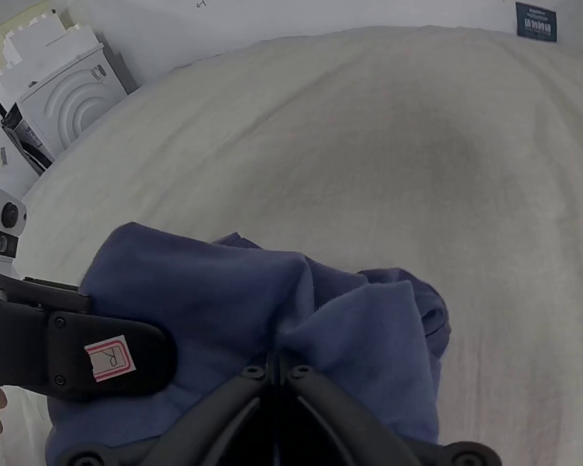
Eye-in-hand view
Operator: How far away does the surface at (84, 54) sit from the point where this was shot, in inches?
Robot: 34.9 inches.
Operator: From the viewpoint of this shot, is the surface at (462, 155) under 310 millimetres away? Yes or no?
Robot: Yes.
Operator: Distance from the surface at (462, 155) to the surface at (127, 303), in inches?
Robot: 10.7 inches.
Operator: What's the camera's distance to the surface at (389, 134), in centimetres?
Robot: 24.7 centimetres.
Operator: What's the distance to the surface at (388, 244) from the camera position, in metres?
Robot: 0.172 metres.
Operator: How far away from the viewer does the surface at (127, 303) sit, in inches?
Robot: 4.8 inches.
